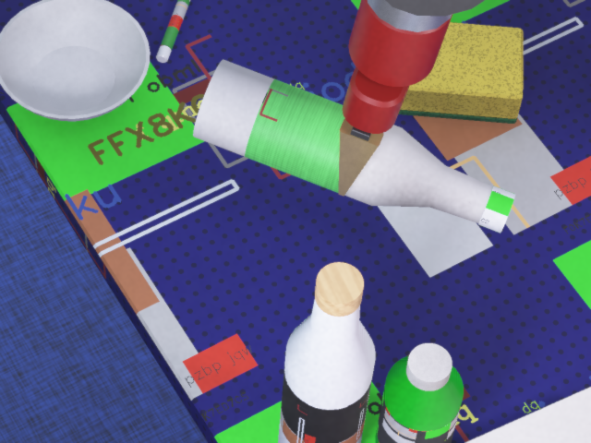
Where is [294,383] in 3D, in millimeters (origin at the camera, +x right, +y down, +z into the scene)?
(-1, 108, 1257)

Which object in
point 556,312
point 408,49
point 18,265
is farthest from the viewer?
point 18,265

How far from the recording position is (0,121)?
97.61 inches

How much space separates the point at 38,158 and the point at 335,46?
10.51 inches

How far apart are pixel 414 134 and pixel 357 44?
1.020 feet

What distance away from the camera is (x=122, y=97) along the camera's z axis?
1.512 meters

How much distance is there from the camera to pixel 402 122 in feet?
5.033

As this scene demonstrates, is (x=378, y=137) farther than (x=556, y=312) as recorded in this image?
No

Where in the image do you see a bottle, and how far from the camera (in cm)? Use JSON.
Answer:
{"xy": [329, 365], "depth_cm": 122.8}

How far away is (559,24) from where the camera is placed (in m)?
1.596

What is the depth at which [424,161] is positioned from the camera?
133.6cm

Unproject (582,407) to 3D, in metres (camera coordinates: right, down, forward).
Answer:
(0.206, 0.134, 1.354)

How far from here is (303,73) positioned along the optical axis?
61.26 inches

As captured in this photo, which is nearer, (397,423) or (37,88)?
(397,423)

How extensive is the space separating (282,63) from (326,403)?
39.7 centimetres

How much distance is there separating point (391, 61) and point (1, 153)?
1.317 m

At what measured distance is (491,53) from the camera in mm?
1529

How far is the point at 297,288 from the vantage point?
1.445m
